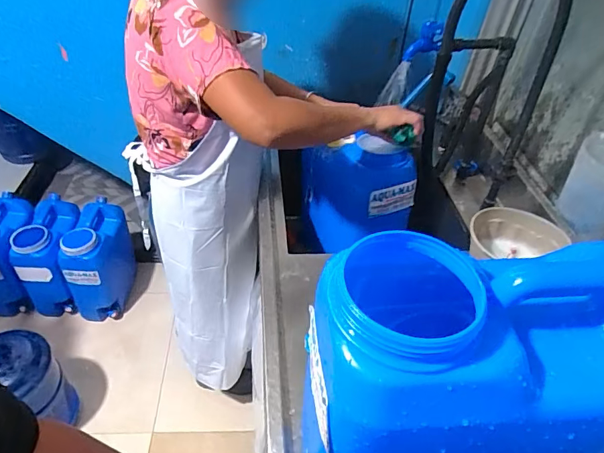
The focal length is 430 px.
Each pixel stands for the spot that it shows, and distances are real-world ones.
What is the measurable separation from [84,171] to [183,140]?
1.679m

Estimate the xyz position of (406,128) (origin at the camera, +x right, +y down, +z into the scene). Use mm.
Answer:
(197, -185, 831)

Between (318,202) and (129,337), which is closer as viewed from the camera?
(318,202)

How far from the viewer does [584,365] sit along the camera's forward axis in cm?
36.9

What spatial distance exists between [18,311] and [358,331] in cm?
169.2

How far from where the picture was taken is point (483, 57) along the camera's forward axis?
4.202 feet

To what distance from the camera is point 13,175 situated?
80.46 inches

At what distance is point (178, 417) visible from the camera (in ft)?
5.252

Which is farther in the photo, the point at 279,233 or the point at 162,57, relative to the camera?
the point at 279,233

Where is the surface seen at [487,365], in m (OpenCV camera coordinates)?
(0.136, 0.102, 0.324)

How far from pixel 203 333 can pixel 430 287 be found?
83.8 cm

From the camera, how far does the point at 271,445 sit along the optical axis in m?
0.648

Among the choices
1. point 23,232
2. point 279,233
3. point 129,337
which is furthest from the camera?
point 129,337

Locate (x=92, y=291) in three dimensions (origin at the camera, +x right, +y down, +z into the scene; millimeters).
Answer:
(-748, 234, 1530)

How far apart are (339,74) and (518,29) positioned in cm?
50.9

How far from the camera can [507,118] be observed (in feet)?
4.127

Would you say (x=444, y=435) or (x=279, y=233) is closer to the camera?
(x=444, y=435)

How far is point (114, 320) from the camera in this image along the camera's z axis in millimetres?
1667

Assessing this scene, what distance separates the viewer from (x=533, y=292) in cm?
34.7

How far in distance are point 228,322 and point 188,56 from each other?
2.404 feet

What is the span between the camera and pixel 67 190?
2.207m

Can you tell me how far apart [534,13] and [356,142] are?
0.662m

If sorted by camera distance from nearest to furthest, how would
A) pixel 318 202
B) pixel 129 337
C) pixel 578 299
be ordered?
1. pixel 578 299
2. pixel 318 202
3. pixel 129 337
